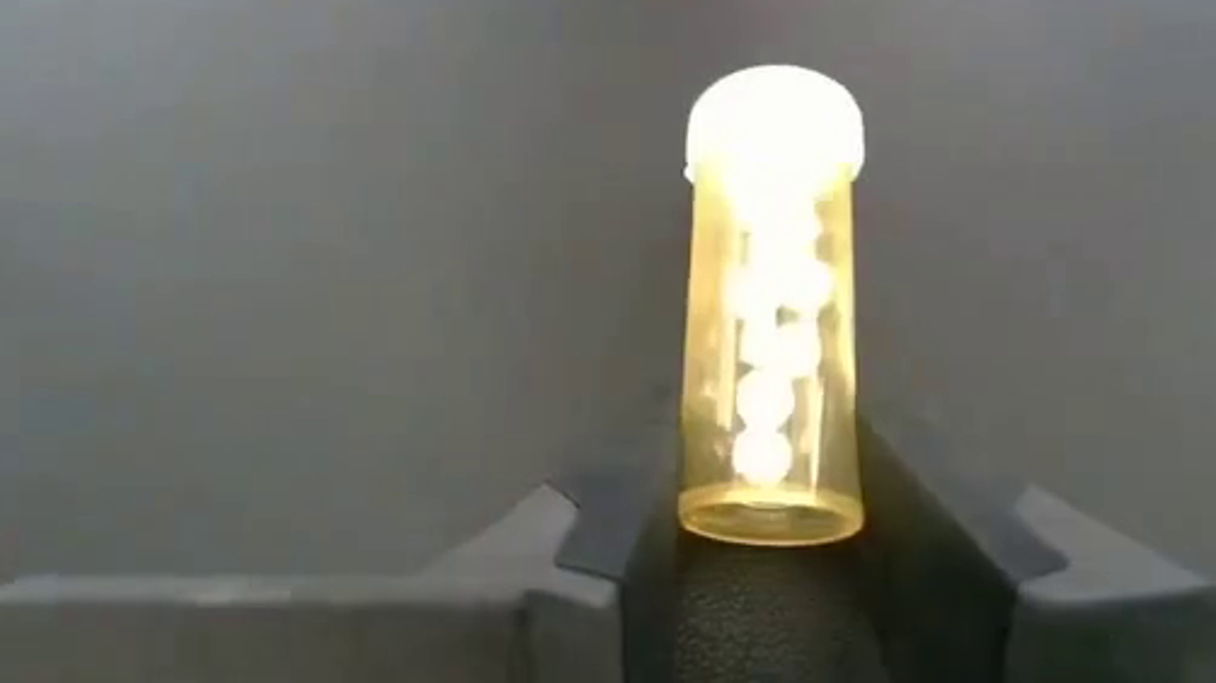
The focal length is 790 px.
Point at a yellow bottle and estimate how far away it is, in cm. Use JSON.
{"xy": [771, 478], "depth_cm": 9.0}
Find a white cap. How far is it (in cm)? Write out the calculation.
Pixel: (778, 117)
Endpoints: (690, 124), (861, 119)
Span in the image = sqrt((861 - 690)^2 + (124 - 119)^2) = 171 px
Actual span: about 2.6 cm
Depth = focal length * actual span / span in the image = 790 * 2.6 / 171 = 12.0 cm
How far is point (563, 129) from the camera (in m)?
0.135
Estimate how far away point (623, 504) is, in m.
0.072
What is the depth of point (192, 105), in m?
0.137
